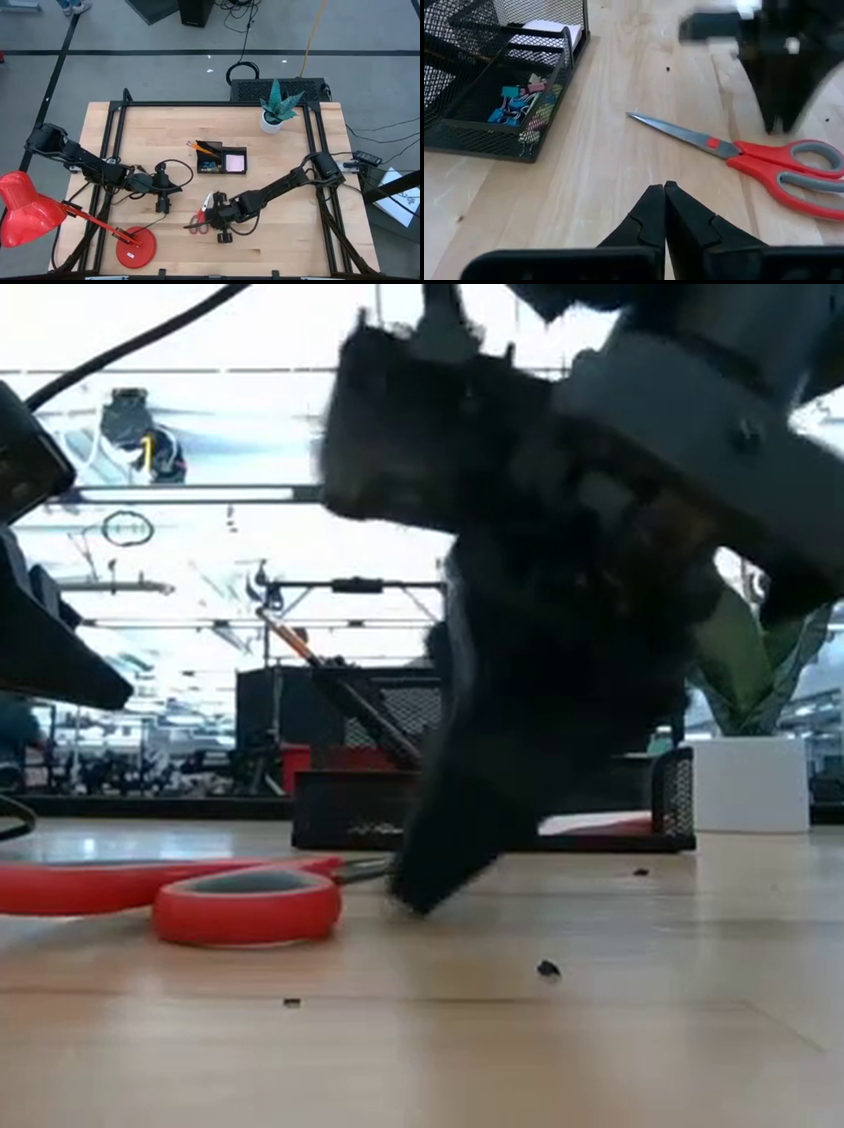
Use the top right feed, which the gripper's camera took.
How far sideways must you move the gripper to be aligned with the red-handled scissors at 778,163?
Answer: 104 mm to the right
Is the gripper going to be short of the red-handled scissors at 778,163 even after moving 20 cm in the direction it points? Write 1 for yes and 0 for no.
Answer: 0
